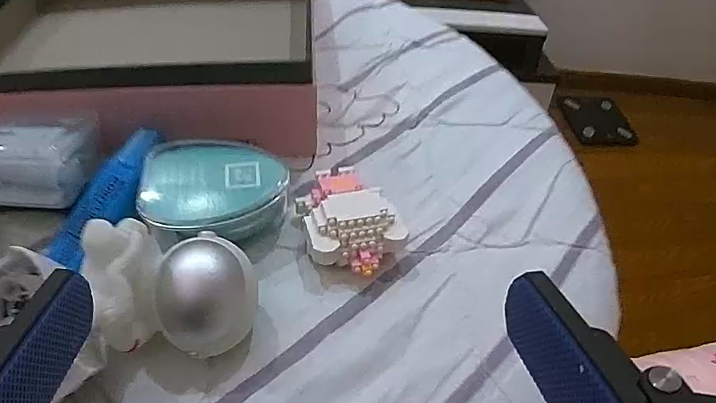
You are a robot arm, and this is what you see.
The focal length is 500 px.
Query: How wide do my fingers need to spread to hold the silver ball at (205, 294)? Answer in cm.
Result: Around 3.8 cm, I'd say.
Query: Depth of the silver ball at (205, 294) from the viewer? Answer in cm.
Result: Close to 17.1 cm.
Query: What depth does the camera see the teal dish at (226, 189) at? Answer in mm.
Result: I'd say 221 mm.
